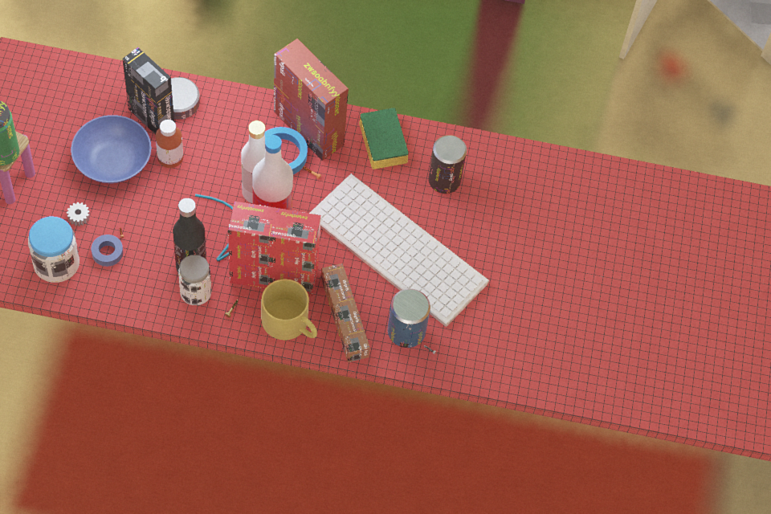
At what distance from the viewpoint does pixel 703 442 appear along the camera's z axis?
3275 millimetres

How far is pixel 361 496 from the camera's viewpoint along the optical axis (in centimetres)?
386.9

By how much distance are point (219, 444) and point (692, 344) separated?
113.2 centimetres

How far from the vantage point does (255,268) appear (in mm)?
3304

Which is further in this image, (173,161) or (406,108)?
(406,108)

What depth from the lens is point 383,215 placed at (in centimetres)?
344.6

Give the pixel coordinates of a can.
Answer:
[447,164]

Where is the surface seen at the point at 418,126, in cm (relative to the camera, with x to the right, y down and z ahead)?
(6.8, -26.7, 357.3)

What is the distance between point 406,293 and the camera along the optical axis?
326.0 cm

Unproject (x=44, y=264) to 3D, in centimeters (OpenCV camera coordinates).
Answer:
(-64.1, 1.4, 328.3)

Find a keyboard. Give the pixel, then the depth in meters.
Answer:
[398,248], 3.412 meters

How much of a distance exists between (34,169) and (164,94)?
30.2 centimetres

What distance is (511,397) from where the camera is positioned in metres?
3.291

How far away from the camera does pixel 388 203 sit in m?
3.463

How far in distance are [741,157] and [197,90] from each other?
4.985 ft

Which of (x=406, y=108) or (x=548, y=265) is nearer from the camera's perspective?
(x=548, y=265)

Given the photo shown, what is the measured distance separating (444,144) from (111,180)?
0.662m

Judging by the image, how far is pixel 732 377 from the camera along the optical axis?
3.342m

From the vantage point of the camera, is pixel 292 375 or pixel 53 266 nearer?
pixel 53 266
